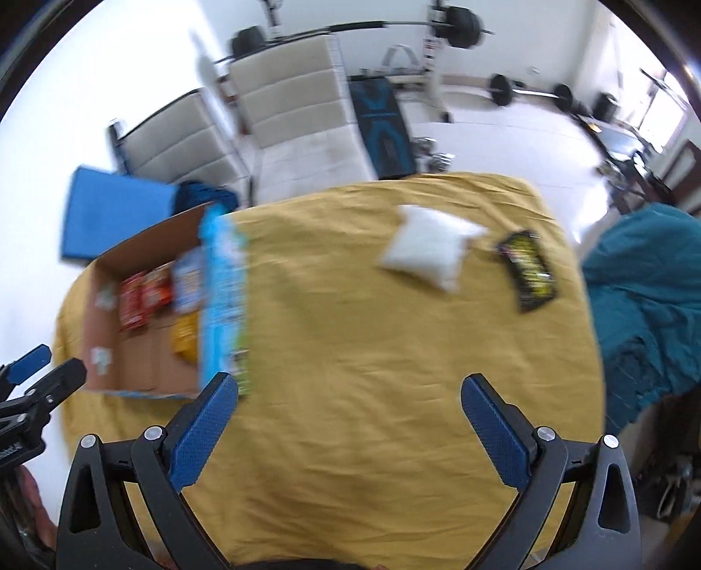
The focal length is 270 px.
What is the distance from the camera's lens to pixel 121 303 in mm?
403

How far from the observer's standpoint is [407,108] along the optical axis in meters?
1.480

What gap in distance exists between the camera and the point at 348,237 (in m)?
0.388

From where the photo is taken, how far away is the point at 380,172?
3.885 feet

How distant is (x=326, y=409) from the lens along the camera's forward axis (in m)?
0.321

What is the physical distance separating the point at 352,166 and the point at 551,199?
1.191 meters

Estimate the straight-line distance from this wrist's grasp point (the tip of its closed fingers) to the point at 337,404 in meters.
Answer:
0.217

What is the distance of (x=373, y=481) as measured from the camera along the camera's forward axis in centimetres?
28.4

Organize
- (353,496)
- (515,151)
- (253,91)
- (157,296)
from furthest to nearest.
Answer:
(515,151) → (253,91) → (157,296) → (353,496)

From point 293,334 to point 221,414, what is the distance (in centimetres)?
26.7

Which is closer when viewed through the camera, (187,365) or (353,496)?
(353,496)

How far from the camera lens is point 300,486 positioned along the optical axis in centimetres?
29.0

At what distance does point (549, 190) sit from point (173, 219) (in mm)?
1722

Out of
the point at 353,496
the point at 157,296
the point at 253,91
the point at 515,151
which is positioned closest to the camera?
the point at 353,496

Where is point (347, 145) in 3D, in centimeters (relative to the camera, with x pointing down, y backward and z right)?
(-53.8, -85.5, -0.9)

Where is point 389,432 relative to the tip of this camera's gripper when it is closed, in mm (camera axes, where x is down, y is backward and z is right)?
(130, -174, 48)

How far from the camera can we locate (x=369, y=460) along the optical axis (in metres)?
0.294

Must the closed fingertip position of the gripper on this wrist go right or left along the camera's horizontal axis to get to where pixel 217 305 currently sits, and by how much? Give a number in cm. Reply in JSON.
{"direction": "left", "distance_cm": 15.4}

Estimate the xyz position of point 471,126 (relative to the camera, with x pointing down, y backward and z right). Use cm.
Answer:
(-111.1, -137.2, 79.1)

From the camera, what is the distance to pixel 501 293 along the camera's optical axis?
1.095 feet

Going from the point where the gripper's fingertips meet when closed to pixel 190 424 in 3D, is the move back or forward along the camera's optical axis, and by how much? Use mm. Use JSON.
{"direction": "back", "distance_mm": 60}

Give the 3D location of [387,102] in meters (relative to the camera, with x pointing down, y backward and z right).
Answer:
(-1.110, -1.245, 0.212)

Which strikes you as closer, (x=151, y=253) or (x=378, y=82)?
(x=151, y=253)

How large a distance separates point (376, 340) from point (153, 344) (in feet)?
1.247

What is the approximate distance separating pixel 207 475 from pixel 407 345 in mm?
363

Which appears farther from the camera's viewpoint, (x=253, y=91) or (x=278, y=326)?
(x=253, y=91)

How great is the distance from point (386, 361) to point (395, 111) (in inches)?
56.50
